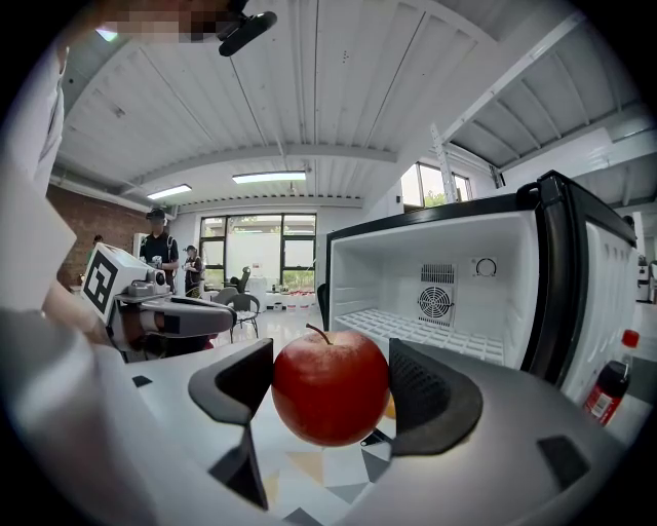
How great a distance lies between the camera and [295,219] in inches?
149.66

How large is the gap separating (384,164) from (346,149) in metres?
0.755

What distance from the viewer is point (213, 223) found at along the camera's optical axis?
3654mm

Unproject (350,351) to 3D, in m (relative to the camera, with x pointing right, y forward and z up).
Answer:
(0.011, 0.075, -0.048)

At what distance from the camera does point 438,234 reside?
0.719 ft

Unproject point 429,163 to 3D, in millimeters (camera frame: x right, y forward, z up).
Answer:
(3301, 4092, 3262)

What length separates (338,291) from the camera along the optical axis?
395 millimetres

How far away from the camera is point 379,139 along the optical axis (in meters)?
1.788

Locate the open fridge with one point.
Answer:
(552,276)

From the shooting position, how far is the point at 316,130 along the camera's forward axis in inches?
65.47

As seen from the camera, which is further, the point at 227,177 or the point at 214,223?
the point at 214,223

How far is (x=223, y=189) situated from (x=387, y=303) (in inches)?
161.25

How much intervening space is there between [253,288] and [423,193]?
18.233ft

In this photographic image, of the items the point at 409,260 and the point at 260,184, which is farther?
the point at 260,184

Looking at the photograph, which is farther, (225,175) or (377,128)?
(225,175)

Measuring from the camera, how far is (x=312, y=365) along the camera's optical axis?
0.219 ft

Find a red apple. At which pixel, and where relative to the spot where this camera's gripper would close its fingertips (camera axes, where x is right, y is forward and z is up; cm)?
(330, 392), offset (0.7, -4.5, -0.9)

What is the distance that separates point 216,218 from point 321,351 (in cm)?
494.0

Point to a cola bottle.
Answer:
(608, 386)

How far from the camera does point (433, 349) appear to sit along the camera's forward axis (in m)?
0.062
